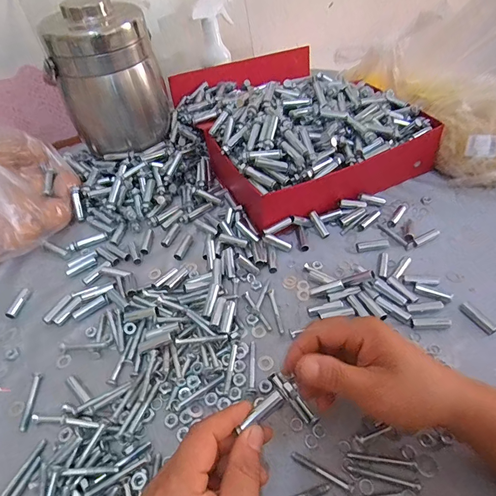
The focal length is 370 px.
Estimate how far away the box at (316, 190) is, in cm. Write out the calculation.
Edges: (219, 182), (436, 120)
Real span ≈ 37.3 cm
Apparent span = sqrt((436 - 219)^2 + (182 - 120)^2) = 226 px
Depth = focal length * real span / apparent span = 370 * 37.3 / 226 = 61.1 cm
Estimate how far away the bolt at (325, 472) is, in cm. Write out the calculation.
Edges: (291, 454), (352, 489)
Real span ≈ 6.0 cm
Apparent span = sqrt((352 - 291)^2 + (489 - 454)^2) = 70 px
Depth = focal length * real span / apparent span = 370 * 6.0 / 70 = 31.7 cm
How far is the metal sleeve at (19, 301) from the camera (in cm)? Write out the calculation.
Edges: (28, 289), (8, 318)
Real span ≈ 4.4 cm
Apparent span = sqrt((28 - 8)^2 + (318 - 289)^2) = 35 px
Depth = focal length * real span / apparent span = 370 * 4.4 / 35 = 46.5 cm
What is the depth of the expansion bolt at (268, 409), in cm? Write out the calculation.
Edges: (235, 431), (293, 385)
Real span ≈ 5.7 cm
Apparent span = sqrt((293 - 235)^2 + (431 - 385)^2) = 74 px
Depth = focal length * real span / apparent span = 370 * 5.7 / 74 = 28.5 cm
